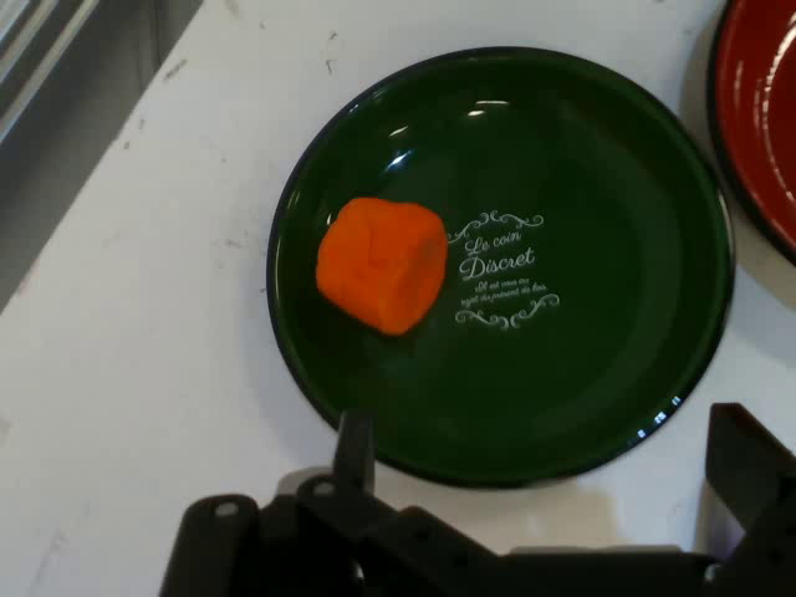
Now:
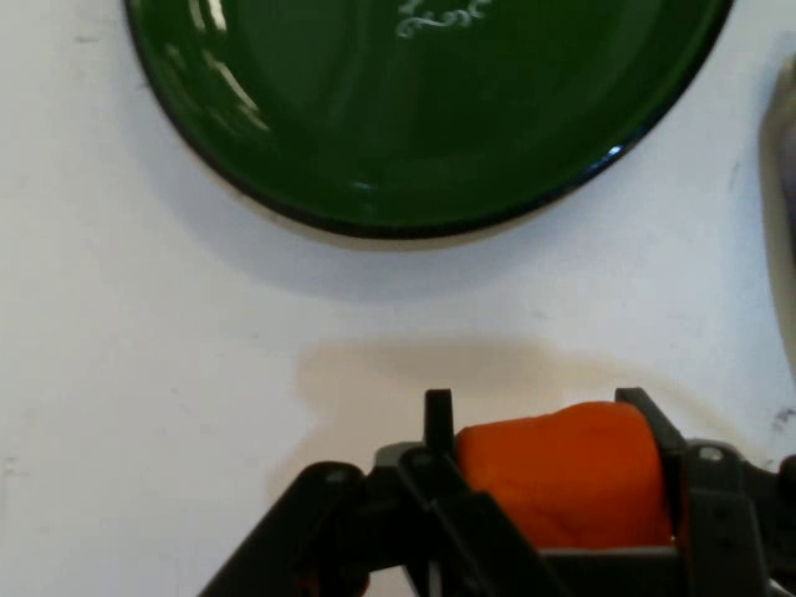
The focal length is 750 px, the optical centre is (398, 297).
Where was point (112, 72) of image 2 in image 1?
[244, 273]
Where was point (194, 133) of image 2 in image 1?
[288, 346]
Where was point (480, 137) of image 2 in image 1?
[490, 413]
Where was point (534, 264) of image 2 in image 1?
[502, 522]
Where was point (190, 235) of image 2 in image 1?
[256, 409]
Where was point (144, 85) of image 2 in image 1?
[265, 289]
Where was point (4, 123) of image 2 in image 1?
[153, 282]
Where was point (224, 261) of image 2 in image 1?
[273, 438]
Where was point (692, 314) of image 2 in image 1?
out of view
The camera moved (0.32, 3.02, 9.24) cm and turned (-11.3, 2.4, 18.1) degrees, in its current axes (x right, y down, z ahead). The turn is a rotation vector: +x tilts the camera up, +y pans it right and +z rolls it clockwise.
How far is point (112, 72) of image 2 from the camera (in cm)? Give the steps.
Match in image 1: (244, 273)
Lens distortion: small
Without the rotation = (244, 273) rotated by (11.3, -2.4, -18.1) degrees = (185, 180)
Shift in y = 180 - 72 = 108 px
Pixels from centre = 180 - 297 = -117 px
Depth = (focal length * move down - pixels from centre * move ahead) / shift = (750 * 3.02 - (-117) * 9.24) / 108 = (2265 - (-1081.08)) / 108 = 3346.08 / 108 = 31.0 cm
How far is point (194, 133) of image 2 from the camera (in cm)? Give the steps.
Match in image 1: (288, 346)
Lens distortion: small
Without the rotation = (288, 346) rotated by (11.3, -2.4, -18.1) degrees = (253, 237)
Shift in y = 237 - 133 = 104 px
Pixels from centre = 237 - 297 = -60 px
Depth = (focal length * move down - pixels from centre * move ahead) / shift = (750 * 3.02 - (-60) * 9.24) / 104 = (2265 - (-554.4)) / 104 = 2819.4 / 104 = 27.1 cm
